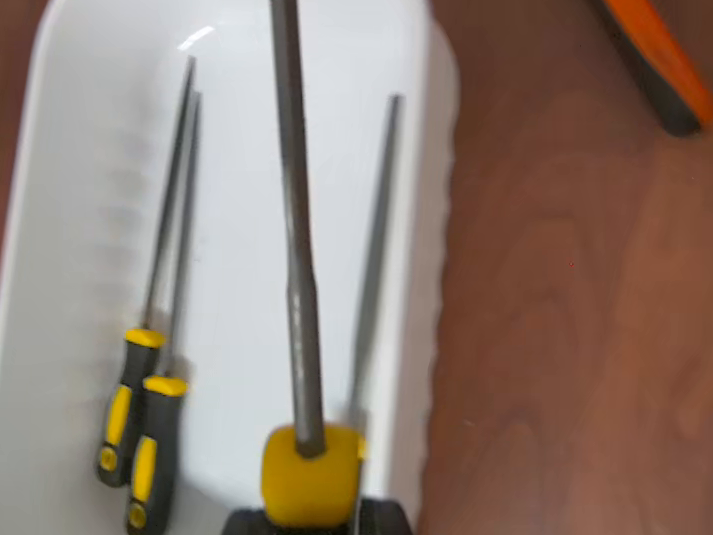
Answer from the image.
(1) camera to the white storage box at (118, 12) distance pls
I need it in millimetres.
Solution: 263 mm.
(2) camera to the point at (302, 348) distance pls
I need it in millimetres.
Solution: 92 mm.
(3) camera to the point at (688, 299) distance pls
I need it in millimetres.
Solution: 210 mm.
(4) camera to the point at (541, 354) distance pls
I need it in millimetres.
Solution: 229 mm.
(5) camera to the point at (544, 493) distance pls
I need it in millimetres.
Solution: 228 mm.
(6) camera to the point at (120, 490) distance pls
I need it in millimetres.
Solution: 304 mm.
